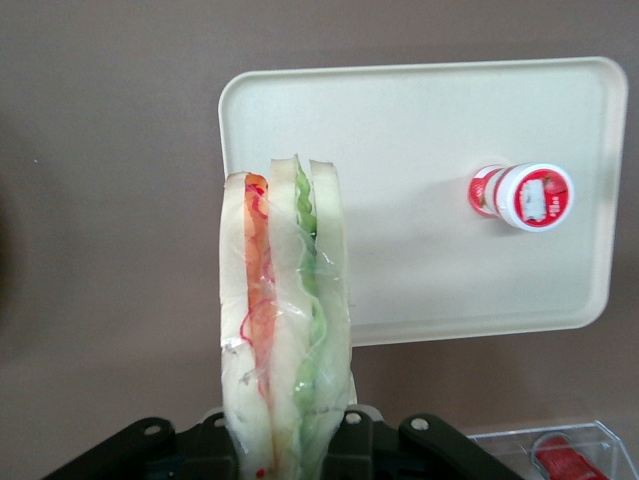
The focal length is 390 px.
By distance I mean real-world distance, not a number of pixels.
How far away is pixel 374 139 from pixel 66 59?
28.0 cm

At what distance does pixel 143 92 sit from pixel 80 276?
185 millimetres

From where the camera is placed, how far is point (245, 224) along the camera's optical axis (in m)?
0.14

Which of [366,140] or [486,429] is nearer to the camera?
[366,140]

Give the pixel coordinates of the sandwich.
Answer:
(285, 320)

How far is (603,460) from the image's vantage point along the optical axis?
1.477ft

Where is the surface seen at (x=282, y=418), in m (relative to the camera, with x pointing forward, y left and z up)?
(0.109, 0.011, -0.049)

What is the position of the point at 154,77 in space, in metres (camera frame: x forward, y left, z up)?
(0.341, 0.149, 0.149)

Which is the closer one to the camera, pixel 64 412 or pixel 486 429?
pixel 64 412

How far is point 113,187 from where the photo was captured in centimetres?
35.8

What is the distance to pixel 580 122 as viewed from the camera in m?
0.37

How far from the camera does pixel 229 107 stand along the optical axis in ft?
1.14

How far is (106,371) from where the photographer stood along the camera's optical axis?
0.39m

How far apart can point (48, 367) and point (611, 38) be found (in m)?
0.63

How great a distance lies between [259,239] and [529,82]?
34.5 cm

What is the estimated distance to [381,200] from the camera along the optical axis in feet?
1.22

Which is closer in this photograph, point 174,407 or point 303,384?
point 303,384

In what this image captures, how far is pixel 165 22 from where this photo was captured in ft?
1.09
